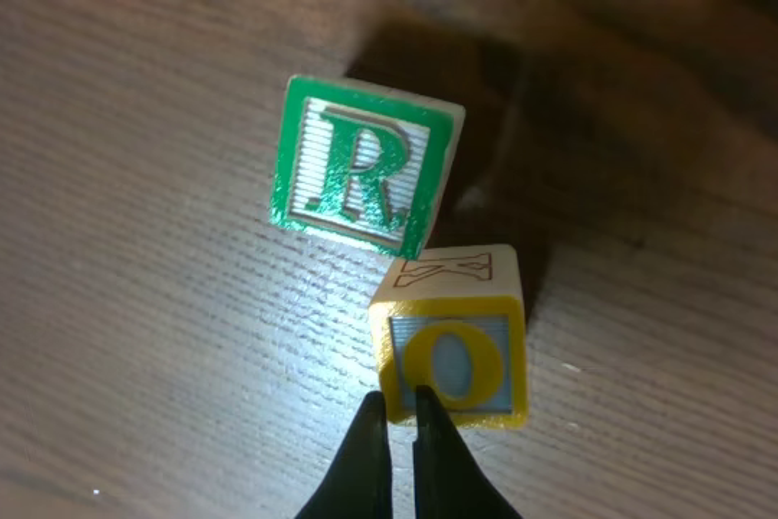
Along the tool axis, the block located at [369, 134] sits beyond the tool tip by 1 centimetre.
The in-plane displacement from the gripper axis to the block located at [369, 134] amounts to 0.3 cm to the left and 5.7 cm up.
